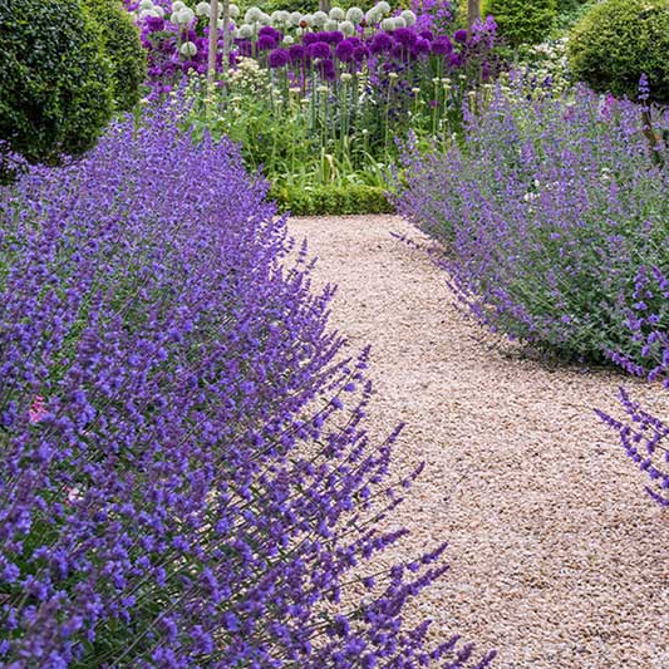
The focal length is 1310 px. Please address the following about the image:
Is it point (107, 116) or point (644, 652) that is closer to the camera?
point (644, 652)

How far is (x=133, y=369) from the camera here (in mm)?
2417

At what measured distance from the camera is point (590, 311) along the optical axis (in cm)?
524

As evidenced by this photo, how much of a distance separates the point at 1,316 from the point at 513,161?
5.54 metres

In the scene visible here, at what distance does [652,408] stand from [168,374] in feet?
8.00

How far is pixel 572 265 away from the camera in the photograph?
5.28 metres

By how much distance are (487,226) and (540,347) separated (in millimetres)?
727

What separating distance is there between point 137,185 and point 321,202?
5293 millimetres

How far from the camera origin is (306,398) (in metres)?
2.96

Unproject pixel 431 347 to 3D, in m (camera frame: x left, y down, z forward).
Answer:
(-0.42, 0.05, 5.66)

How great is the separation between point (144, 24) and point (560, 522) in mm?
8062

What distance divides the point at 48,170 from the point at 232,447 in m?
2.47

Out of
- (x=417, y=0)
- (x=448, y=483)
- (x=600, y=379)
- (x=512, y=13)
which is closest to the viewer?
(x=448, y=483)

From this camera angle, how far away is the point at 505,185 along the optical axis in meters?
6.58

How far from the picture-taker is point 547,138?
733cm

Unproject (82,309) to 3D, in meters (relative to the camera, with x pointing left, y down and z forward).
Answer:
(0.62, -0.06, 3.20)

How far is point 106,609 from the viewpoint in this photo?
5.68 ft

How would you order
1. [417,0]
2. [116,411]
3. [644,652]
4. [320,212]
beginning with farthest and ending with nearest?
[417,0] > [320,212] > [644,652] > [116,411]

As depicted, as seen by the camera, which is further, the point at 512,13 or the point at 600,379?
the point at 512,13

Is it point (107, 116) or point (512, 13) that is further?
point (512, 13)

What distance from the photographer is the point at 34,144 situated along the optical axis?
144 inches

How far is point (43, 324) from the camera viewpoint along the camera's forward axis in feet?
7.43

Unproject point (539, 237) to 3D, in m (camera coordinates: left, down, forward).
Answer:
(-0.85, -0.40, 5.45)
